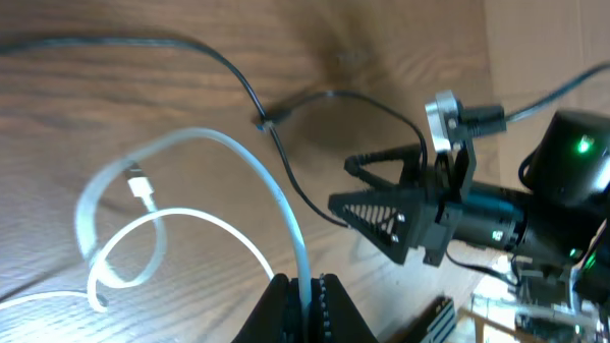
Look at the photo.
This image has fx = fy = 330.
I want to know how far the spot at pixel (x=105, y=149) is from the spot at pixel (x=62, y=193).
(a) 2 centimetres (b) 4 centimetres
(b) 4 centimetres
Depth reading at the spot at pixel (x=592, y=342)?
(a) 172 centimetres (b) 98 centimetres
(a) 172 centimetres
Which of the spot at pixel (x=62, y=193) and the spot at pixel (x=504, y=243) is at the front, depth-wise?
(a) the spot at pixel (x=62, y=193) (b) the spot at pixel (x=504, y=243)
(a) the spot at pixel (x=62, y=193)
